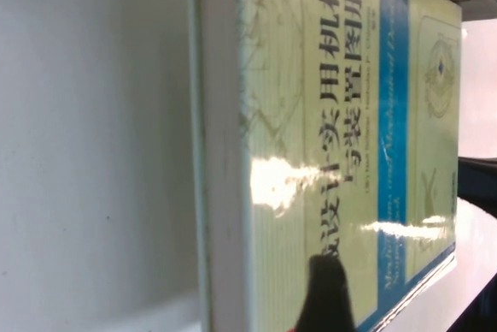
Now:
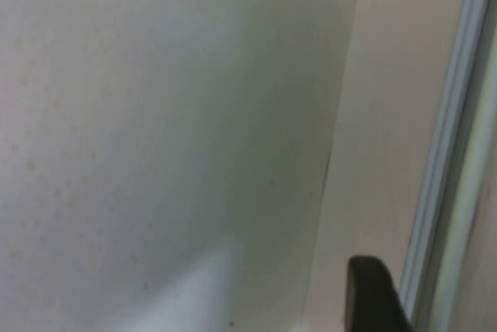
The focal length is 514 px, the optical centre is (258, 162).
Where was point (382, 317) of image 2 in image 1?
on the gripper
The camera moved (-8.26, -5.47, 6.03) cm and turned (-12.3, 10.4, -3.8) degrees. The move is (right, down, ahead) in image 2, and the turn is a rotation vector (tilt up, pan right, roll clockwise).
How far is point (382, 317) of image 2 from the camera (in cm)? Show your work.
Match in image 1: it moves with the camera, so can't triangulate
Depth by eye: about 8.3 cm
